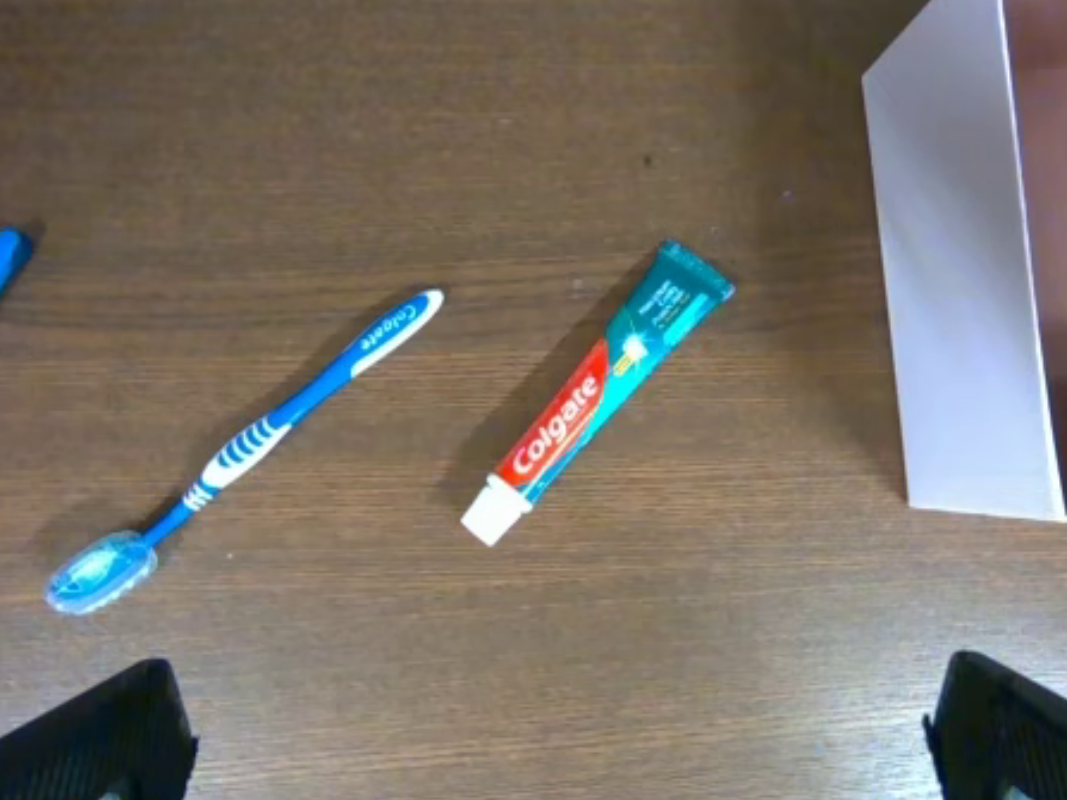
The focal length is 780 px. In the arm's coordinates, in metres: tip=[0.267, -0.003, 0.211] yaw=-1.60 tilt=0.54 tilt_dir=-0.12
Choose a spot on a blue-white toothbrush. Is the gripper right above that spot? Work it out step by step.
Blue-white toothbrush: at (113, 567)
Going straight down, the gripper lands at: (535, 553)
Error right in the image ≈ -0.159 m
Error up in the image ≈ -0.005 m
Image right, in the arm's axes = (cos(yaw), sin(yaw)) = (cos(-1.60), sin(-1.60)) = (-0.029, -1.000)
Image up, in the arm's axes = (-sin(yaw), cos(yaw)) = (1.000, -0.029)
Move = error right × image right + error up × image up = -0.159 × (-0.029, -1.000) + (-0.005) × (1.000, -0.029) = (0.000, 0.159) m
Target = tip + move = (0.267, -0.003) + (0.000, 0.159) = (0.267, 0.156) m
Length of the move = √(0.000² + 0.159²) = 0.159 m
Lined up (within 0.02 m)? 0.159 ≥ 0.02, so no
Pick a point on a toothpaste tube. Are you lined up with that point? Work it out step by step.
Toothpaste tube: at (679, 292)
Going straight down, the gripper lands at: (535, 553)
Error right in the image ≈ 0.057 m
Error up in the image ≈ 0.107 m
Image right, in the arm's axes = (cos(yaw), sin(yaw)) = (cos(-1.60), sin(-1.60)) = (-0.029, -1.000)
Image up, in the arm's axes = (-sin(yaw), cos(yaw)) = (1.000, -0.029)
Move = error right × image right + error up × image up = 0.057 × (-0.029, -1.000) + 0.107 × (1.000, -0.029) = (0.105, -0.060) m
Target = tip + move = (0.267, -0.003) + (0.105, -0.060) = (0.372, -0.063) m
Length of the move = √(0.105² + (-0.060)²) = 0.121 m
Lined up (within 0.02 m)? 0.121 ≥ 0.02, so no
